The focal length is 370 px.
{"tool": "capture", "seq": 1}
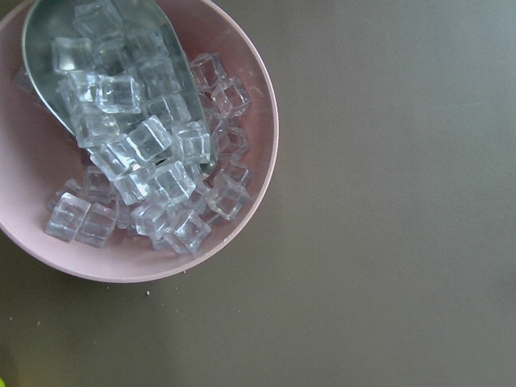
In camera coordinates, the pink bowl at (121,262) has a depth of twenty-six centimetres.
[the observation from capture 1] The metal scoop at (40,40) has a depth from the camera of twenty-three centimetres.
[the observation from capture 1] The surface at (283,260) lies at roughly thirty-five centimetres from the camera.
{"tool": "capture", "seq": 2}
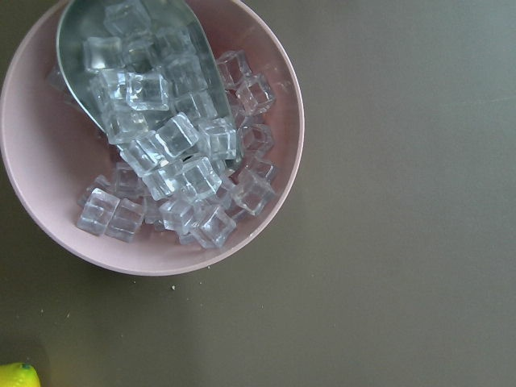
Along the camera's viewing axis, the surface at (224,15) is twenty-six centimetres out.
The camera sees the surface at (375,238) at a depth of thirty-five centimetres.
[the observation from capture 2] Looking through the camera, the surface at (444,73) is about thirty-five centimetres away.
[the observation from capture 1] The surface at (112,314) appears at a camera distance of thirty-three centimetres.
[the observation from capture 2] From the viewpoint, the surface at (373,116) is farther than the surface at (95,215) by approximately seven centimetres.
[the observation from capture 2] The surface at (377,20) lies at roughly thirty-four centimetres from the camera.
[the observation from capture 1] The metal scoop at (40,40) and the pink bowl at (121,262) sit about fifteen centimetres from each other.
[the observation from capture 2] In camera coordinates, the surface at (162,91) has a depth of twenty-four centimetres.
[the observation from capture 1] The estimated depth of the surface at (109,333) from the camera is thirty-three centimetres.
